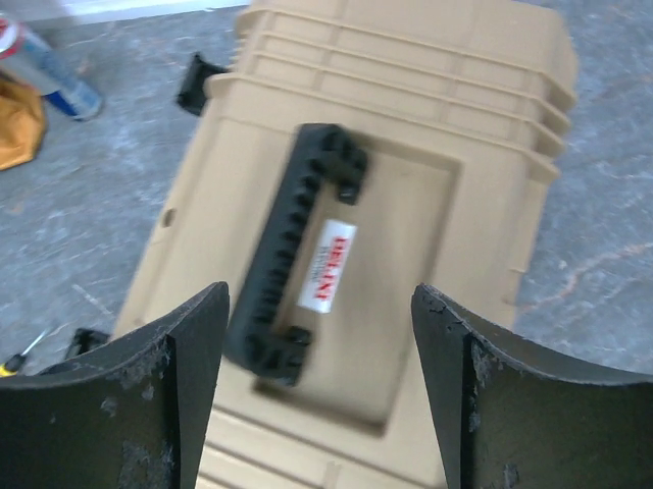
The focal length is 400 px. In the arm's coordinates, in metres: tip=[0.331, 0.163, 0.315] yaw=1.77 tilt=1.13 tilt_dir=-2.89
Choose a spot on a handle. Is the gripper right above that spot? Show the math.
Handle: at (324, 155)
Spot straight below the gripper: (337, 312)
Error right in the picture ≈ -0.002 m
Error up in the picture ≈ 0.078 m
Picture right, in the arm's axes = (cos(yaw), sin(yaw)) = (cos(1.77), sin(1.77)) = (-0.198, 0.980)
Picture up, in the arm's axes = (-sin(yaw), cos(yaw)) = (-0.980, -0.198)
Move = error right * picture right + error up * picture up = -0.002 * (-0.198, 0.980) + 0.078 * (-0.980, -0.198) = (-0.076, -0.017) m
New position = tip + move = (0.331, 0.163) + (-0.076, -0.017) = (0.255, 0.146) m
Distance to move = sqrt((-0.076)^2 + (-0.017)^2) = 0.078 m
Lined up (within 0.02 m)? 0.078 >= 0.02, so no
